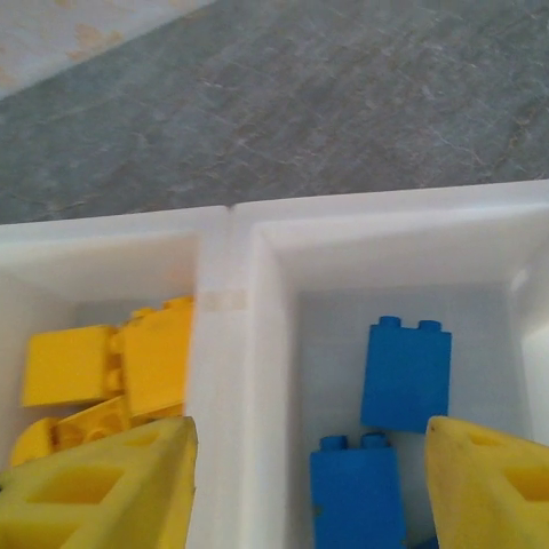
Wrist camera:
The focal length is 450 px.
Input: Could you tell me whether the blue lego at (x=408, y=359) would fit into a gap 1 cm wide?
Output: no
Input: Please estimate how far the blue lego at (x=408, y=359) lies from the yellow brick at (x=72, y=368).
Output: 14.3 cm
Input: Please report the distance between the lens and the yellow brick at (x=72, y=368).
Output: 19.3 cm
